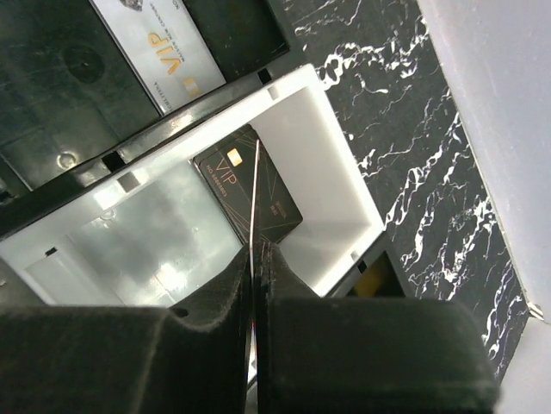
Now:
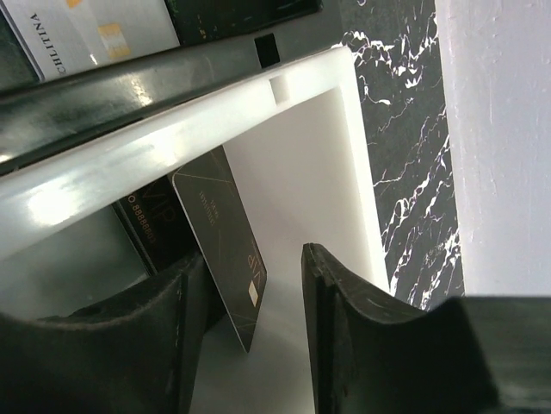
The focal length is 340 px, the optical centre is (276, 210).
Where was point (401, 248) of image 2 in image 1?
[422, 210]
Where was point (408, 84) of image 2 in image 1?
[404, 75]
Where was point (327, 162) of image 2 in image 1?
[309, 120]
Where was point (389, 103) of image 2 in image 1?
[387, 91]
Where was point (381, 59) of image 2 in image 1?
[373, 59]
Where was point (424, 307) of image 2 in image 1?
[458, 267]
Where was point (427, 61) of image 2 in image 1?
[420, 54]
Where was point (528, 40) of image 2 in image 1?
[507, 20]
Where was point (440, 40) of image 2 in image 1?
[432, 36]
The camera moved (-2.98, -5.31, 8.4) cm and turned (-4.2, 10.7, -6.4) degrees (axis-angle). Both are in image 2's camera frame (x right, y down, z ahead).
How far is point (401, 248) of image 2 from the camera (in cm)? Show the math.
Match in image 1: (422, 210)
Lens distortion: small
Corrected for the turn = (422, 210) rotated by (4.2, -10.7, 6.4) degrees = (352, 198)
Disparity in y = 198 - 248 = -50 px
Pixels from centre = 198 - 210 = -12 px
Depth = (focal length * move down - pixels from centre * move ahead) / disparity = (340 * (-5.31) - (-12) * 8.4) / (-50) = (-1805.4 - (-100.8)) / (-50) = -1704.6 / (-50) = 34.1 cm
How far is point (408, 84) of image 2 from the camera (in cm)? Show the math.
Match in image 1: (404, 75)
Lens distortion: small
Corrected for the turn = (404, 75) rotated by (4.2, -10.7, 6.4) degrees = (353, 65)
Disparity in x = 353 - 408 = -55 px
Pixels from centre = 353 - 276 = 77 px
Depth = (focal length * move right - pixels from centre * move ahead) / disparity = (340 * (-2.98) - 77 * 8.4) / (-55) = (-1013.2 - 646.8) / (-55) = -1660 / (-55) = 30.2 cm
